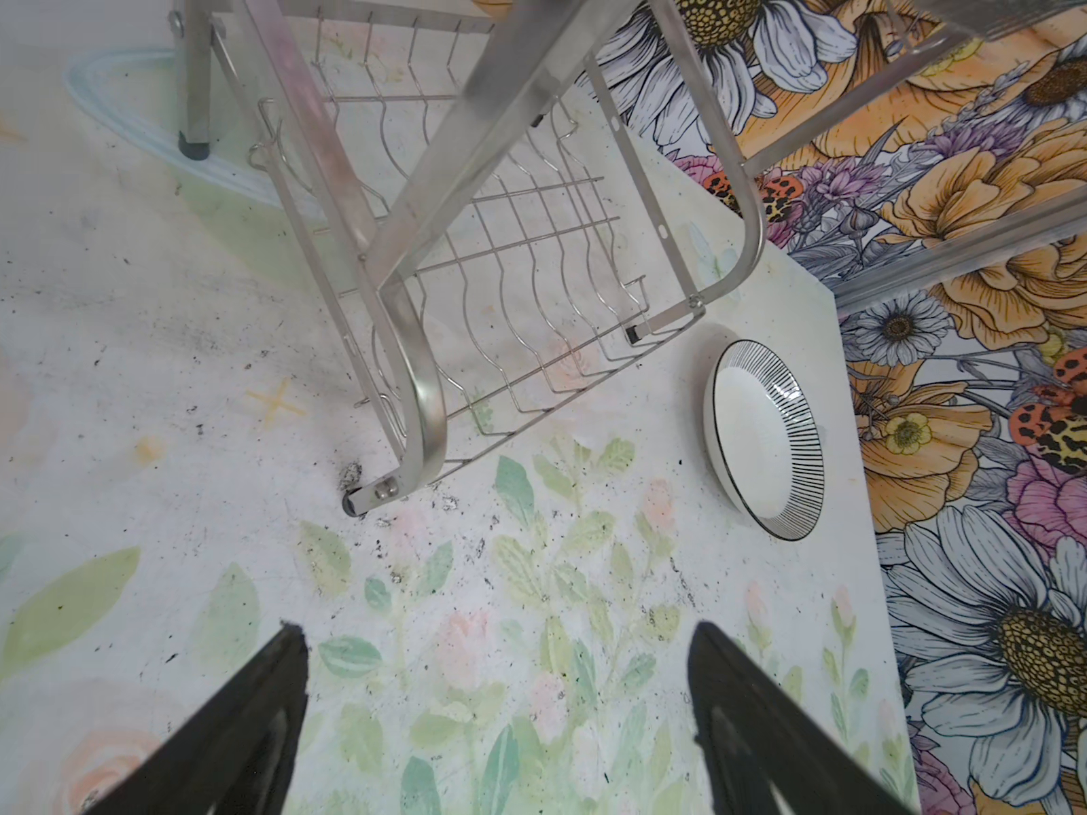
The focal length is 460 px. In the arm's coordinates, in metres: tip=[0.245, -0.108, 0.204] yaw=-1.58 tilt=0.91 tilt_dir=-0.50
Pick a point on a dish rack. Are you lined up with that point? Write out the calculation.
Dish rack: at (488, 312)
Spot straight below the gripper: (321, 585)
Offset right in the picture ≈ 0.107 m
Offset up in the picture ≈ 0.188 m
Picture right, in the arm's axes = (cos(yaw), sin(yaw)) = (cos(-1.58), sin(-1.58)) = (-0.009, -1.000)
Picture up, in the arm's axes = (-sin(yaw), cos(yaw)) = (1.000, -0.009)
Move = offset right · picture right + offset up · picture up = 0.107 · (-0.009, -1.000) + 0.188 · (1.000, -0.009) = (0.187, -0.109) m
Target = tip + move = (0.245, -0.108) + (0.187, -0.109) = (0.432, -0.217) m
Length of the move = √(0.187² + (-0.109)²) = 0.216 m
Lined up (within 0.02 m)? 0.216 ≥ 0.02, so no
